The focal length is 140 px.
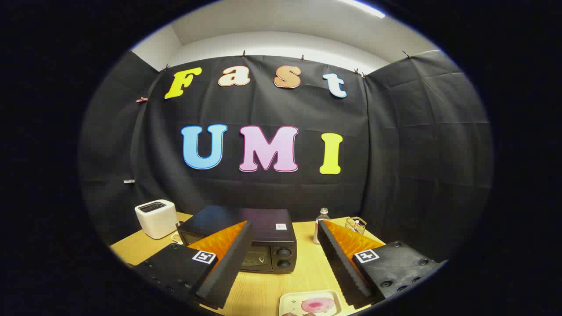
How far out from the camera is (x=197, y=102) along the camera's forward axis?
2.508ft

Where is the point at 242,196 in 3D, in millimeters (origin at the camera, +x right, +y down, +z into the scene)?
(-257, 225, 821)

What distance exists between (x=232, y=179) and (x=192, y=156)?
315 millimetres

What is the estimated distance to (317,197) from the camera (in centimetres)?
90.7

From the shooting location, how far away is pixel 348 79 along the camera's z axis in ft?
3.176

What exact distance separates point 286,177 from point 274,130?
0.343 metres

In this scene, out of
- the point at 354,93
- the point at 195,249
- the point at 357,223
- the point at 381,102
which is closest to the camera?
the point at 195,249

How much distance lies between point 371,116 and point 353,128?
0.757 feet

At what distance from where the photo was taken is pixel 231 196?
808 millimetres

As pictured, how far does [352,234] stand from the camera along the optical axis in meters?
0.101

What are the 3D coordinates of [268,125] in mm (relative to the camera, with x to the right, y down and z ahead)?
(-106, -270, 857)

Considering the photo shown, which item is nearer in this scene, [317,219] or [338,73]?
[317,219]

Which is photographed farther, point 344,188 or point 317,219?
point 344,188

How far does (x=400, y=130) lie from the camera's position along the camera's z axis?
2.452 feet

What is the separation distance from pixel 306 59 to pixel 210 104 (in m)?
0.908

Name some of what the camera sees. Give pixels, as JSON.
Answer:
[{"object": "table", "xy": [263, 289]}]

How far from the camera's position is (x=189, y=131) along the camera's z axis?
0.759 m

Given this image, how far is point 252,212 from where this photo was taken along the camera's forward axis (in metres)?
0.461
